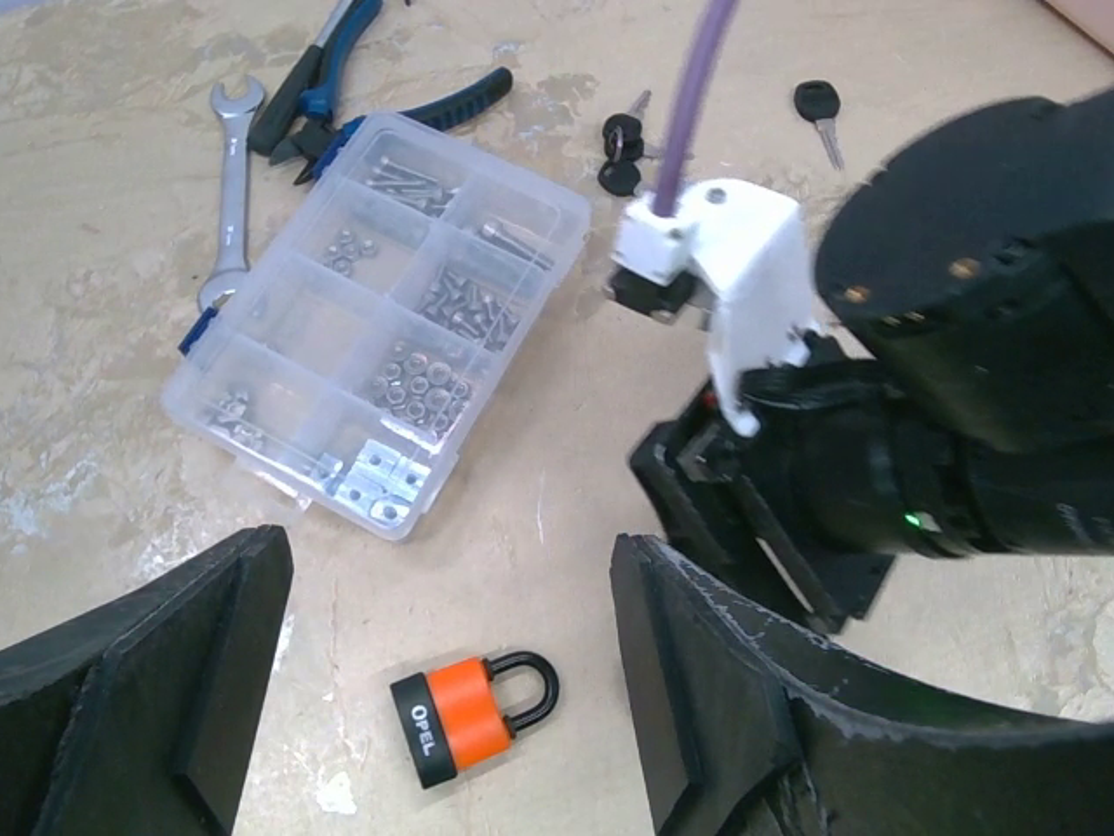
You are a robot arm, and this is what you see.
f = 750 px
**Question:** On which side should I place a label so it sits over the key @ (x=817, y=100), left or right?
**Answer:** Right.

**Question:** Is it false or true that the key @ (x=817, y=100) lies on the side of the orange padlock opposite the right?
**Answer:** False.

**Question:** In a coordinate system for this image where y increases upward, would the key @ (x=817, y=100) get a higher y value than the orange padlock?
**Answer:** Yes.

**Question:** Treating the image as a 2D array with row 0 at the bottom, is the key @ (x=817, y=100) in a higher-numbered row than the orange padlock?
**Answer:** Yes.

